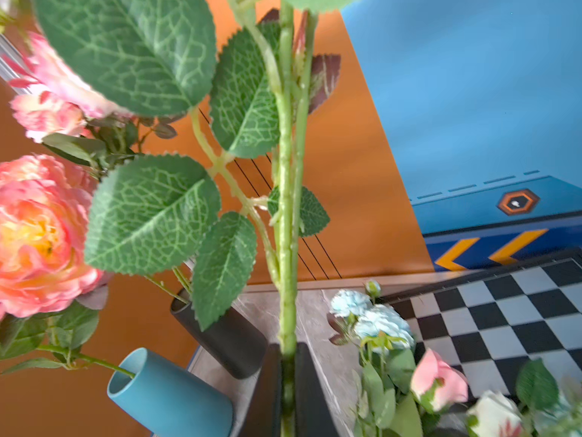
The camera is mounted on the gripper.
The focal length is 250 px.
* **pixel (101, 148) camera distance:** 20.4 cm.
* **distance from camera to pixel (491, 185):** 37.3 cm.
* **distant one of pixel (201, 361), pixel (30, 370):** Pixel (201, 361).
* **pixel (417, 385) compared to pixel (55, 183), nearer:** Pixel (55, 183).
* **depth of pixel (20, 181):** 16.0 cm.
